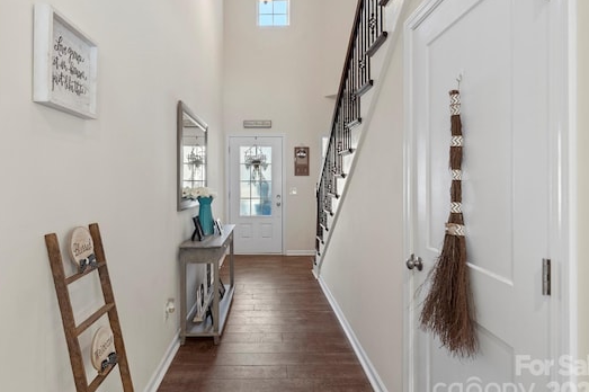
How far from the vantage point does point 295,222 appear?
246 inches

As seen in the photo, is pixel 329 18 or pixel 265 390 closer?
pixel 265 390

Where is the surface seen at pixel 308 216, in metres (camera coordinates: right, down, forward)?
(0.23, 0.37, 6.26)

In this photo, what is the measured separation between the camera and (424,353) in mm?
1658

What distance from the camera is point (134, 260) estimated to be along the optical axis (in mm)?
1864

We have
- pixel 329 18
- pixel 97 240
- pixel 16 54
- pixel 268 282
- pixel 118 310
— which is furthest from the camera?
pixel 329 18

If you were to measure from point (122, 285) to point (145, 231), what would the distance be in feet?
1.35

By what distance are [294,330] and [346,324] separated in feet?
1.45

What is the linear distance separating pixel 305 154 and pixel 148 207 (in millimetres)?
4350

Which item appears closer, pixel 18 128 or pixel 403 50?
pixel 18 128

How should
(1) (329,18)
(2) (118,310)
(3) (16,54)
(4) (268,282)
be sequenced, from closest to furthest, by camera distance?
(3) (16,54) < (2) (118,310) < (4) (268,282) < (1) (329,18)

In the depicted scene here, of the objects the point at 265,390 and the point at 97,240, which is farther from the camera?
the point at 265,390

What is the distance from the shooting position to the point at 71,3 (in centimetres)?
122

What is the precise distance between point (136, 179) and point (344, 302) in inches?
81.3

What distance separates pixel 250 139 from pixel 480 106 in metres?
5.21

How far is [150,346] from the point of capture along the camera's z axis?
210 cm

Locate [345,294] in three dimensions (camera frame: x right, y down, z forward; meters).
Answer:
(0.43, 0.85, 3.07)

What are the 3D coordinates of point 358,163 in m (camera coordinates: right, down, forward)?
(0.47, -0.24, 2.61)

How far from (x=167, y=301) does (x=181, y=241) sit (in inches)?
21.6

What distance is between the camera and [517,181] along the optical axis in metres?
1.05

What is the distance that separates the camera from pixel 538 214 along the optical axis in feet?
3.21

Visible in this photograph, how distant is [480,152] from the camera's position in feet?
4.00

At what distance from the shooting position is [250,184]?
6209 mm
